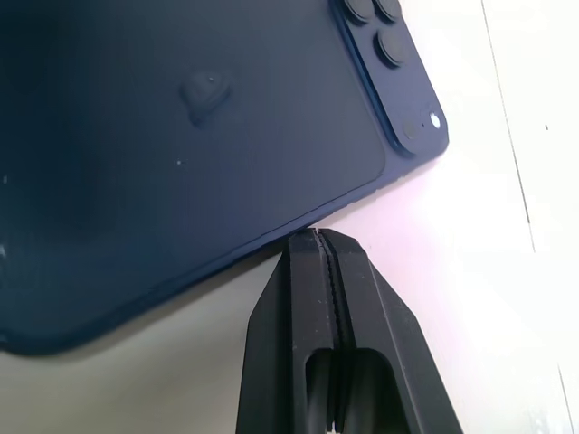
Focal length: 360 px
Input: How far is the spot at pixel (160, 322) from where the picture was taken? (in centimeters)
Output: The camera is 8.2 centimeters from the spot at pixel (160, 322).
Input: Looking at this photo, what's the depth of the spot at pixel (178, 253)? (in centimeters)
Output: 7.7 centimeters, roughly.
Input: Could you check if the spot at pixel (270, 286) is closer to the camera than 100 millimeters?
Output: Yep.
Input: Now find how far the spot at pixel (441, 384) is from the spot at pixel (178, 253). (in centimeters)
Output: It's about 5.5 centimeters.
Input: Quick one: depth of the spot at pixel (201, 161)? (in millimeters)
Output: 84 millimeters from the camera.
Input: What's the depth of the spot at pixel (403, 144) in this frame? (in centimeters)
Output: Close to 12.0 centimeters.
